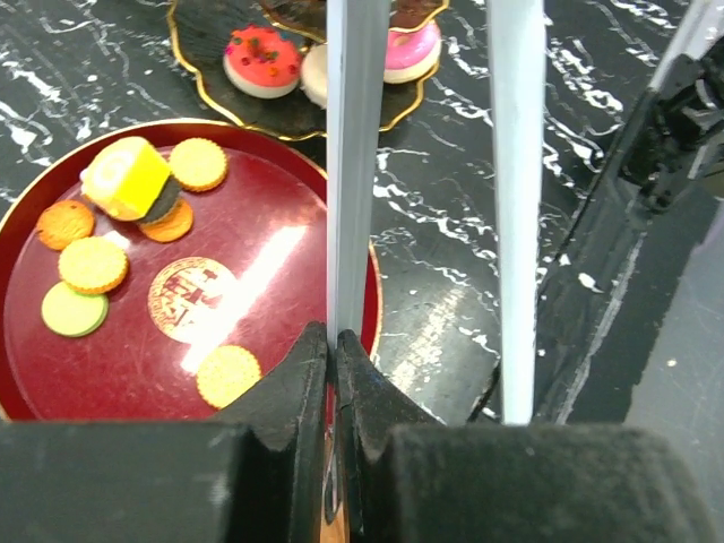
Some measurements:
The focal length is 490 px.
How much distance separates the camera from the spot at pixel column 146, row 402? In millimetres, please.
360 mm from the camera.
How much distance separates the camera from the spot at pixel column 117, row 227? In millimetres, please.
391 mm from the camera.
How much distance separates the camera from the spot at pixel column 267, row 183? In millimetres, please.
433 mm from the camera.
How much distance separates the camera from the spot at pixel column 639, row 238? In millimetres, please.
511 mm from the camera.
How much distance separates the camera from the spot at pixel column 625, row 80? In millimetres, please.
571 mm from the camera.
